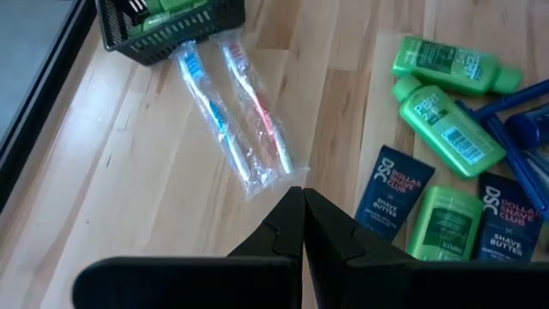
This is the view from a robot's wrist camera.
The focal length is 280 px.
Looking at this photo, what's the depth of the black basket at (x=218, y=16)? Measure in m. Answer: 0.293 meters.
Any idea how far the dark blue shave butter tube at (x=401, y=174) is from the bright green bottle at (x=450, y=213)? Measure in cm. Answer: 4.5 centimeters.
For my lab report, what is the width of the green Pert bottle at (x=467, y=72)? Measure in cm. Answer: 3.6 centimeters.
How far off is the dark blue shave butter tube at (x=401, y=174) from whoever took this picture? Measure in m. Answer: 0.227 meters.
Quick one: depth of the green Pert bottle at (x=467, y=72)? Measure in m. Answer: 0.229 meters.
